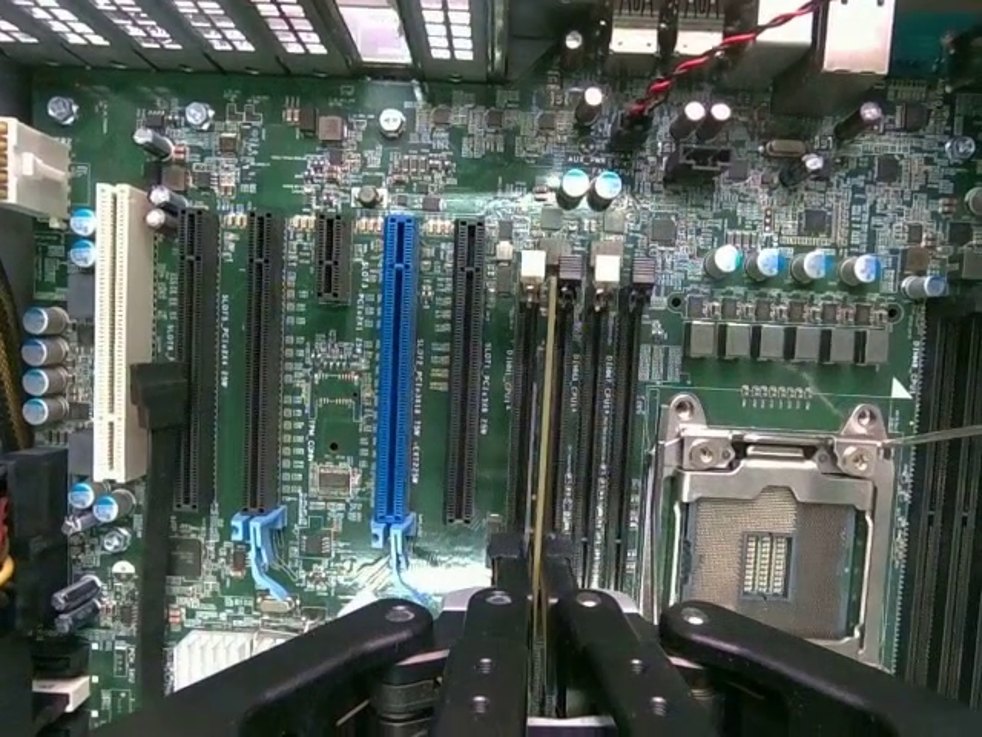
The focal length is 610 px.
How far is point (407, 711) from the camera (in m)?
0.094
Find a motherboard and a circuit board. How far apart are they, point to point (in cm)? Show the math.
Motherboard: pixel (458, 318), depth: about 18.0 cm
Circuit board: pixel (292, 152), depth: about 18.4 cm
Offset across the image: about 7.2 cm
Depth offset = 18.4 - 18.0 = 0.4 cm
Distance = sqrt(offset across the image^2 + depth offset^2) = sqrt(7.2^2 + 0.4^2) = 7.2 cm
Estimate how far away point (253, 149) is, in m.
0.184
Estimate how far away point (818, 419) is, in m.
0.187
